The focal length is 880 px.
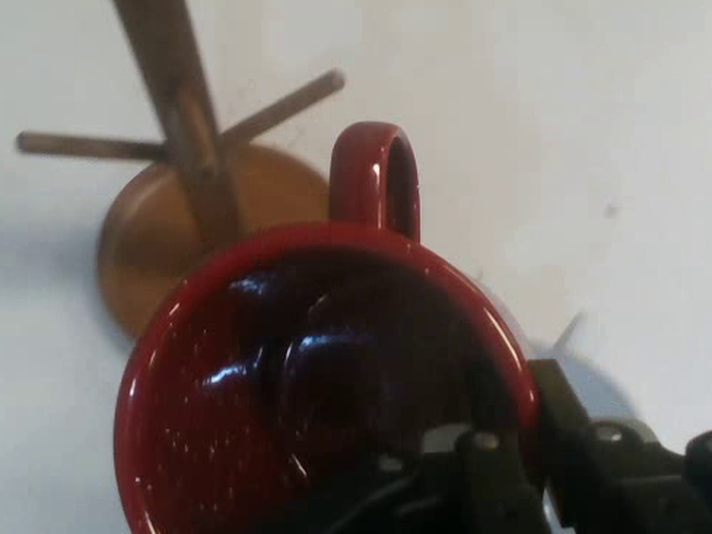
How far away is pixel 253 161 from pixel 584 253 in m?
0.202

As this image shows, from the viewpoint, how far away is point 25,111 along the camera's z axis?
1.779 feet

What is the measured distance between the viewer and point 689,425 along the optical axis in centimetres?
48.2

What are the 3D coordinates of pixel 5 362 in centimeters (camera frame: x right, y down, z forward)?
(-19.0, 5.2, 48.1)

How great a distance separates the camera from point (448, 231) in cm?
52.3

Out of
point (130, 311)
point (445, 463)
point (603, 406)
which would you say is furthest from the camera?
point (130, 311)

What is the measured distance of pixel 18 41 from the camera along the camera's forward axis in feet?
1.843

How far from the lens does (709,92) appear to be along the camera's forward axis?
0.568m

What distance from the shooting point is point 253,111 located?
21.64 inches

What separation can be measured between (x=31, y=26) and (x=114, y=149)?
24.3 cm

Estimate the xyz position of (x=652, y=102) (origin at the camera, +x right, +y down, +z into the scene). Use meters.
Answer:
(0.188, -0.104, 0.564)

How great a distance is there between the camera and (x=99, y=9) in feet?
1.886

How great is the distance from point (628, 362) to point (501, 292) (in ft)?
0.261

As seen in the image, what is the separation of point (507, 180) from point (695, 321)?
13.5 cm

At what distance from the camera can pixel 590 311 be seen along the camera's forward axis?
19.93 inches

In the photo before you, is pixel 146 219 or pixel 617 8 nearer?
pixel 146 219

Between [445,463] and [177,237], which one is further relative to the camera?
[177,237]
